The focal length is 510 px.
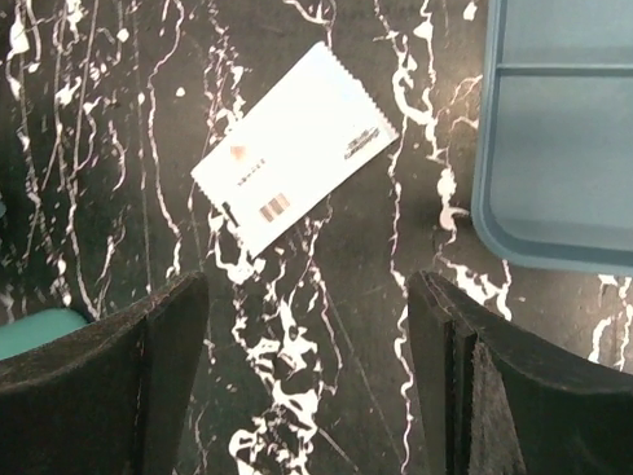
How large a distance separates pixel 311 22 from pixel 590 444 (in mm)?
230

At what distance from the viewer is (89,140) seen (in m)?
0.308

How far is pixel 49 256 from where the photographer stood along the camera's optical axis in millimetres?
339

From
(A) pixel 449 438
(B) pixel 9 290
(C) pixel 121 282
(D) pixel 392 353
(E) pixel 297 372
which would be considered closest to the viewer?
(A) pixel 449 438

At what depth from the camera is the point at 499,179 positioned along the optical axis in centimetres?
22.4

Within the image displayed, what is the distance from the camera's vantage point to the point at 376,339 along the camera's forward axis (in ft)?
0.864

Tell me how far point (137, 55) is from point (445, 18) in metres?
0.169

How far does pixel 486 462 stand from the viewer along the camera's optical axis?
0.081 metres

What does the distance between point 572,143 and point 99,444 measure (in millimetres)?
205

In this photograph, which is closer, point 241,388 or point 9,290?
point 241,388

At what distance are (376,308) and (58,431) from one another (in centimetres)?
20.4

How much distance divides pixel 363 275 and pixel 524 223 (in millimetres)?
82

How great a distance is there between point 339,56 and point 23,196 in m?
0.232

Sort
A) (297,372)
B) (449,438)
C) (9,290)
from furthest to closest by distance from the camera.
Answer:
(9,290)
(297,372)
(449,438)

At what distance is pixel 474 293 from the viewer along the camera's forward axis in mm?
239

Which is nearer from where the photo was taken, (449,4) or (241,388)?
(449,4)

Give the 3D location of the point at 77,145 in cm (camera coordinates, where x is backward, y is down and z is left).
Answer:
(-31.2, -5.6, 14.6)

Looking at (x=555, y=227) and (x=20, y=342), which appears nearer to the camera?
(x=555, y=227)

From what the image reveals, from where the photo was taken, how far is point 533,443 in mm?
63

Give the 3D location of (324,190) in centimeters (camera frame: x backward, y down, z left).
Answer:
(-25.5, -2.3, -0.4)

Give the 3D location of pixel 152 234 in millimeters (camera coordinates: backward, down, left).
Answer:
(-304, -2, 97)

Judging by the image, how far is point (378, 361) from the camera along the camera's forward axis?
265 mm

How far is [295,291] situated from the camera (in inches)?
10.85
